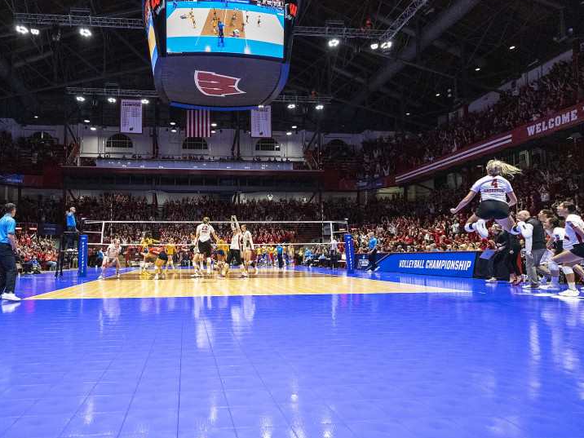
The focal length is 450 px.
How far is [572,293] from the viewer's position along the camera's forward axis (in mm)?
8458

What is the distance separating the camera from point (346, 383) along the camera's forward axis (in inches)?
118

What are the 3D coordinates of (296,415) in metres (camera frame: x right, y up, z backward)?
(0.02, -1.04, -2.39)

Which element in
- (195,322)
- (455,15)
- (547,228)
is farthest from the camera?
(455,15)

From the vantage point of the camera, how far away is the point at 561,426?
229cm

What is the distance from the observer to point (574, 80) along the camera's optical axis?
21.1 meters

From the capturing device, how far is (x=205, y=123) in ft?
96.4

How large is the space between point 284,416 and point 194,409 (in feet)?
1.66

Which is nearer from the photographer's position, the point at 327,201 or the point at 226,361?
the point at 226,361

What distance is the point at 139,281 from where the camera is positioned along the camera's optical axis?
43.3 feet

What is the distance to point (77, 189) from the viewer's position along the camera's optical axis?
34.7m

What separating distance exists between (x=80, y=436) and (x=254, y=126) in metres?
28.2

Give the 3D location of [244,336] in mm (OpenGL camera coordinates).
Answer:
(-504, -1218, -4638)

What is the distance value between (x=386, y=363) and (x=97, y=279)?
13.3m

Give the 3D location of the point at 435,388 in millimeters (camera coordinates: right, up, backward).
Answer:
(887, -1060, -2911)

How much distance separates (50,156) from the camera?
1296 inches

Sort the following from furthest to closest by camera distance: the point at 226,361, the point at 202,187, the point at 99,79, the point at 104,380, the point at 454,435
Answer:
the point at 202,187 → the point at 99,79 → the point at 226,361 → the point at 104,380 → the point at 454,435

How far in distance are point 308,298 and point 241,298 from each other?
125cm

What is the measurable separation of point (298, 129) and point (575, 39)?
75.0ft

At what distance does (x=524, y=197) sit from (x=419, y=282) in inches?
498

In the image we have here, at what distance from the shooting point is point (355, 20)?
26.2 meters

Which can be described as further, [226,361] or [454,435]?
[226,361]

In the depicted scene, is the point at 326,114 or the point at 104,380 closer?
the point at 104,380
